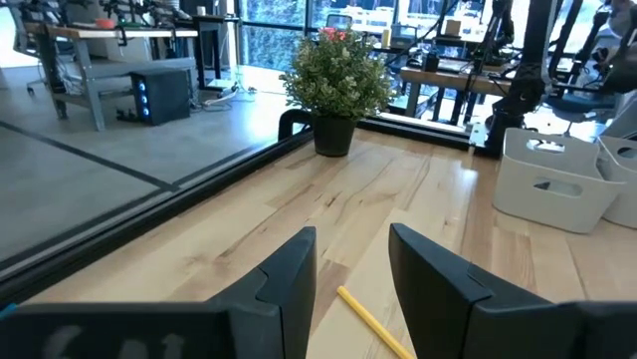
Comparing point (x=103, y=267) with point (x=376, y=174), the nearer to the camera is point (x=103, y=267).
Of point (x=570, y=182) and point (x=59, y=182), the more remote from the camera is point (x=59, y=182).
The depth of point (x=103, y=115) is 362.6 cm.
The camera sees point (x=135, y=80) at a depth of 327.9 cm.
